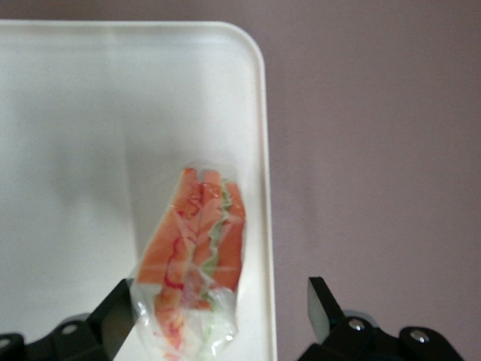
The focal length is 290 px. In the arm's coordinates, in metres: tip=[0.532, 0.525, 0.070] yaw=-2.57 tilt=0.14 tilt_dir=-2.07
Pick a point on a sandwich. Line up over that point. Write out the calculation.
Sandwich: at (197, 249)
Going straight down, the gripper lands at: (225, 280)
Error right in the picture ≈ -0.014 m
Error up in the picture ≈ 0.019 m
Picture right, in the arm's axes = (cos(yaw), sin(yaw)) = (cos(-2.57), sin(-2.57)) = (-0.841, -0.541)
Picture up, in the arm's axes = (-sin(yaw), cos(yaw)) = (0.541, -0.841)
Move = error right × picture right + error up × picture up = -0.014 × (-0.841, -0.541) + 0.019 × (0.541, -0.841) = (0.022, -0.008) m
New position = tip + move = (0.532, 0.525) + (0.022, -0.008) = (0.554, 0.517) m
Length of the move = √(0.022² + (-0.008)²) = 0.023 m
Lined up before the move (within 0.02 m)? 0.023 ≥ 0.02, so no
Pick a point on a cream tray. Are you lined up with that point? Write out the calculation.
Cream tray: at (90, 113)
Going straight down, the gripper lands at: (225, 280)
Error right in the picture ≈ -0.094 m
Error up in the picture ≈ 0.102 m
Picture right, in the arm's axes = (cos(yaw), sin(yaw)) = (cos(-2.57), sin(-2.57)) = (-0.841, -0.541)
Picture up, in the arm's axes = (-sin(yaw), cos(yaw)) = (0.541, -0.841)
Move = error right × picture right + error up × picture up = -0.094 × (-0.841, -0.541) + 0.102 × (0.541, -0.841) = (0.134, -0.035) m
New position = tip + move = (0.532, 0.525) + (0.134, -0.035) = (0.666, 0.490) m
Length of the move = √(0.134² + (-0.035)²) = 0.138 m
Lined up (within 0.02 m)? 0.138 ≥ 0.02, so no
